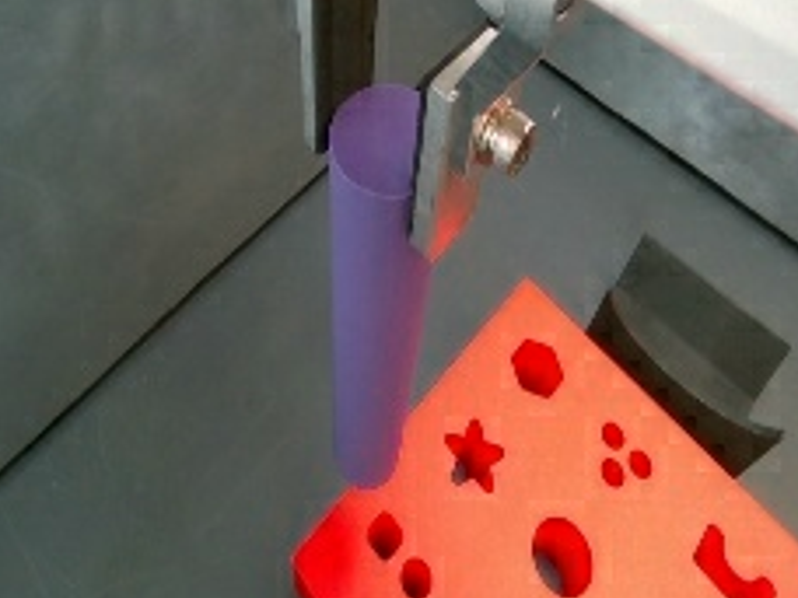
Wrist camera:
> Which way should the camera turn, left or right, for the block at (596, 529) to leave the frame before whatever is at the centre of the current view does? Answer in JSON.
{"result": "left"}
> Suppose the block at (596, 529) gets towed away from the long slim purple cylinder peg at (369, 285). Which side of the block at (596, 529) is at the front, left or right? Answer in JSON.
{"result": "right"}
> If two balls were rolled at equal speed straight from the camera, one to the long slim purple cylinder peg at (369, 285) and one to the block at (596, 529), which object would be hit first, the long slim purple cylinder peg at (369, 285) or the block at (596, 529)? Answer in JSON.
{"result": "the long slim purple cylinder peg"}
